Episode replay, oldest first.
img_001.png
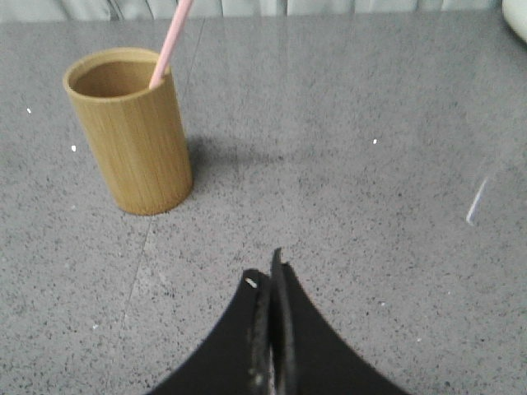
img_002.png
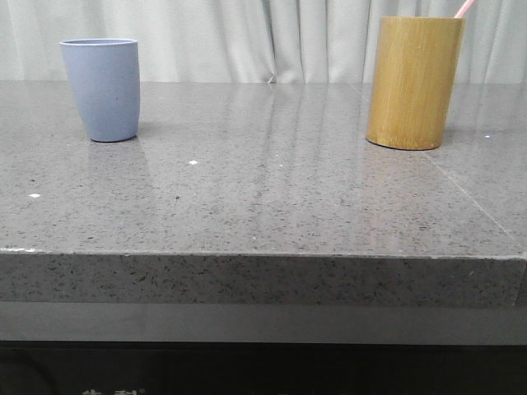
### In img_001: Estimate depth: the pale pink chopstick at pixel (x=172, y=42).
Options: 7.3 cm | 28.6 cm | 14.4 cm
28.6 cm

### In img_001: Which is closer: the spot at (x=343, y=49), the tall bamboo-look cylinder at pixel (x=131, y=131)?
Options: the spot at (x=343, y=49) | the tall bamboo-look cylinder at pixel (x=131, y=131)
the tall bamboo-look cylinder at pixel (x=131, y=131)

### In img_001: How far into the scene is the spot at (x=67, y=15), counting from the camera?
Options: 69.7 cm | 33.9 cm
69.7 cm

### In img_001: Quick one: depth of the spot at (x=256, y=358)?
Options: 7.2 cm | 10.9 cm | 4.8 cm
7.2 cm

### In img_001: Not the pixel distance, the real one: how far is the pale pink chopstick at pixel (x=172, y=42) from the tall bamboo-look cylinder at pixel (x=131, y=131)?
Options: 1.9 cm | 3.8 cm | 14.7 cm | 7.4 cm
7.4 cm

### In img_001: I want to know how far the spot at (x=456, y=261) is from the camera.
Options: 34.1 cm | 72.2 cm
34.1 cm

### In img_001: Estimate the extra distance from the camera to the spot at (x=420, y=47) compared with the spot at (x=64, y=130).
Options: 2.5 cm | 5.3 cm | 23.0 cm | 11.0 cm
11.0 cm

